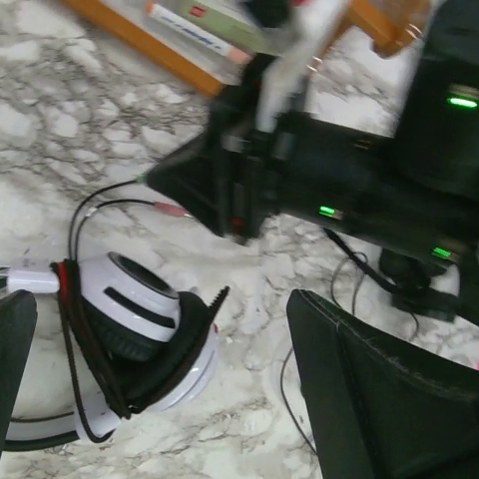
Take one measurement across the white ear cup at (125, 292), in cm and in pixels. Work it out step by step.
True size ~ 8.8 cm
Edges: (79, 262), (177, 326)
Size in the image = sqrt((177 - 79)**2 + (326 - 262)**2) = 117 px
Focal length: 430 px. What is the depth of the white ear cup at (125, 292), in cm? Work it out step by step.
Distance = focal length * true size / size in the image = 430 * 8.8 / 117 = 32.3 cm
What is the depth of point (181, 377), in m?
0.32
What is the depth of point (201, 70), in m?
0.42
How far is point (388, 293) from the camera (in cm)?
54.4
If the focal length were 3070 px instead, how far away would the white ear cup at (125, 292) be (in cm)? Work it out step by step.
Distance = focal length * true size / size in the image = 3070 * 8.8 / 117 = 230.9 cm
